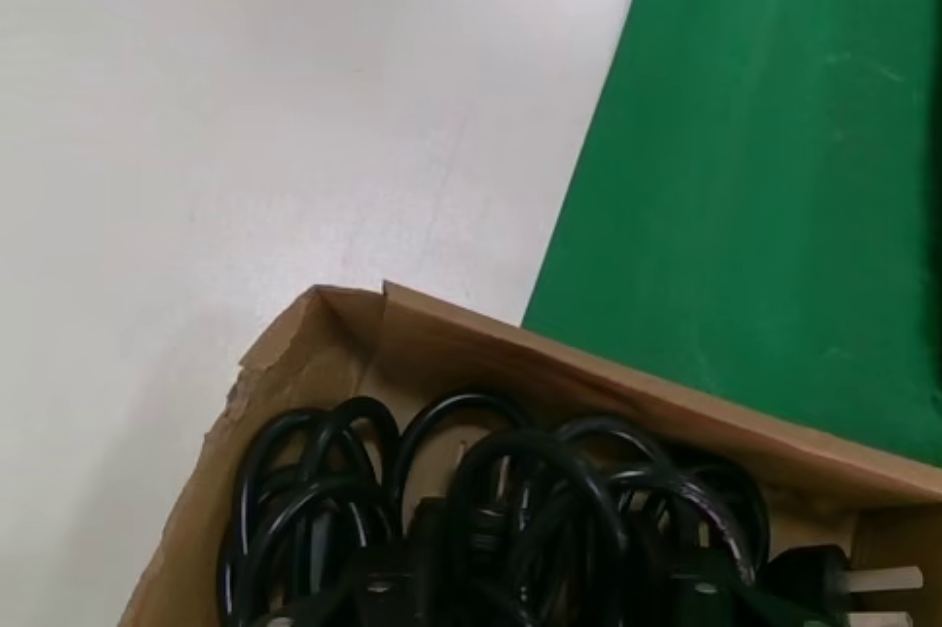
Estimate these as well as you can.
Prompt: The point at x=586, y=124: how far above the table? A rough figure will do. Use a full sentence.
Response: Measured up from the table, the point at x=586, y=124 is at 0 in.

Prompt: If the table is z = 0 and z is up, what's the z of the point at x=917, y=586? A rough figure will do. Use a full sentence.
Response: Relative to the table, the height of the point at x=917, y=586 is 2 in.

